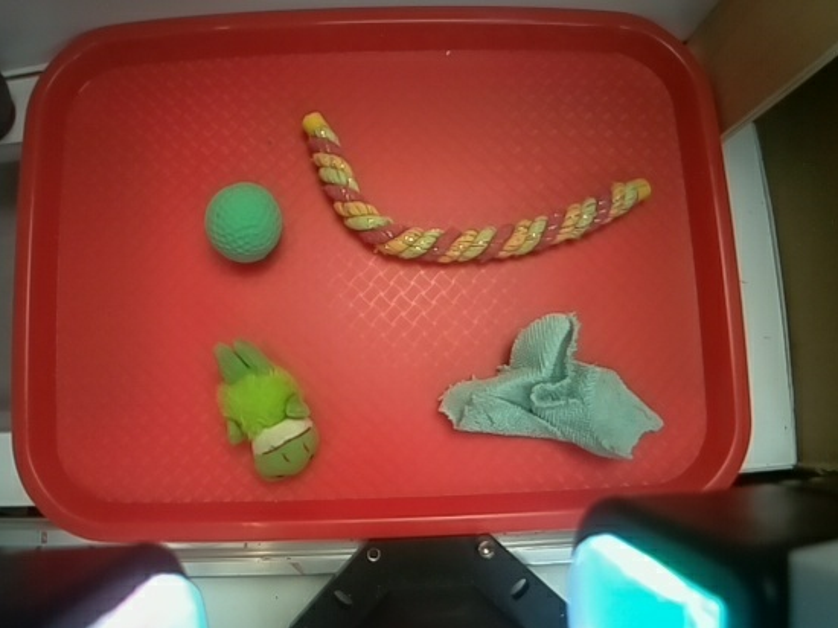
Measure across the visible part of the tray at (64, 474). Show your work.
Physical span ≈ 40.1 cm
Edge pixels: (14, 288), (733, 259)
Apparent span = √((733 - 14)² + (288 - 259)²) = 720 px
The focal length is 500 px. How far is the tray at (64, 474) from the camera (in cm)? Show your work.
Distance from the camera = focal length · physical span / apparent span = 500 · 40.1 / 720 = 27.8 cm
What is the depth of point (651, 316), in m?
0.28
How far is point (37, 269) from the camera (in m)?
0.27
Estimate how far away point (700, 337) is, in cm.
27.8
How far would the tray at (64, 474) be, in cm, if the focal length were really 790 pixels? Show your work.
Distance from the camera = focal length · physical span / apparent span = 790 · 40.1 / 720 = 44.0 cm
